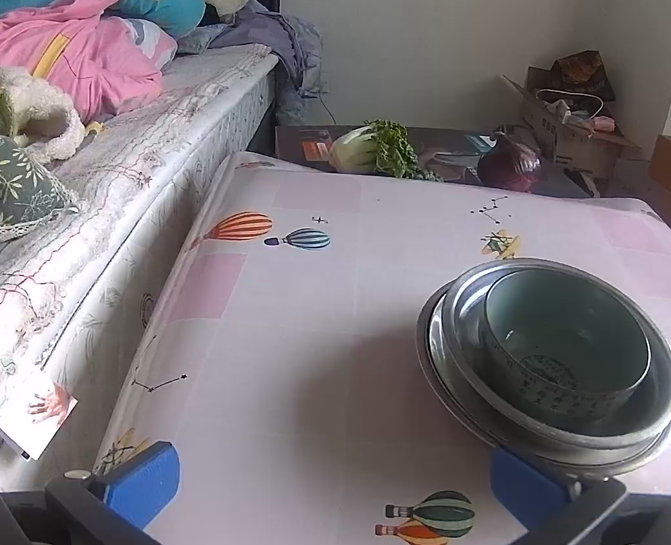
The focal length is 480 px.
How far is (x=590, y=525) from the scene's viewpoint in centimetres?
6.7

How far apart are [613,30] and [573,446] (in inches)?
78.45

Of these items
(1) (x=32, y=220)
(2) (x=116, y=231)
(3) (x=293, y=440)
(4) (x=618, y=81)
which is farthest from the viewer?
(4) (x=618, y=81)

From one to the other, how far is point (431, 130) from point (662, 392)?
0.856m

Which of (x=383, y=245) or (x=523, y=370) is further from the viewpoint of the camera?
(x=383, y=245)

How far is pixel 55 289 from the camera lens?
329 millimetres

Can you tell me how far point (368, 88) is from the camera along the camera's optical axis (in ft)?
6.304

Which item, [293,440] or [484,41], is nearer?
[293,440]

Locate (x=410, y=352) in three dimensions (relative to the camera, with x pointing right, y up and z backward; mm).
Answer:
(57, -60, -358)

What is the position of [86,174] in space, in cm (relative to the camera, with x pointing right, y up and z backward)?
(-28.5, 12.1, -49.7)

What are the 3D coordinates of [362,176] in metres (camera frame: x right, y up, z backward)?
(0.035, 0.127, -0.632)

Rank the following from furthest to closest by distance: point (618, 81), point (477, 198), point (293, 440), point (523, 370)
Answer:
point (618, 81) > point (477, 198) > point (293, 440) > point (523, 370)

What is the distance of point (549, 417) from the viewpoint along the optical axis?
24.6 centimetres

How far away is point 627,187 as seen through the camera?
3.770ft

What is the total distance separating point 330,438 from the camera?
11.33 inches

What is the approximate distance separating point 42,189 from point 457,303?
0.395m

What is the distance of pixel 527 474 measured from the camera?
0.352 ft

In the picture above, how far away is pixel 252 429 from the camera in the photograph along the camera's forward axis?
0.951 feet

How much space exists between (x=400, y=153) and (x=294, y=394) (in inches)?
18.61

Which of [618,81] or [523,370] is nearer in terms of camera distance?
[523,370]

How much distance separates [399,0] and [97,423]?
1.857 m

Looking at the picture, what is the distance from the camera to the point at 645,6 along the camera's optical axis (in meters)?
1.323

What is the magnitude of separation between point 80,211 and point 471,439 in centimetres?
39.8
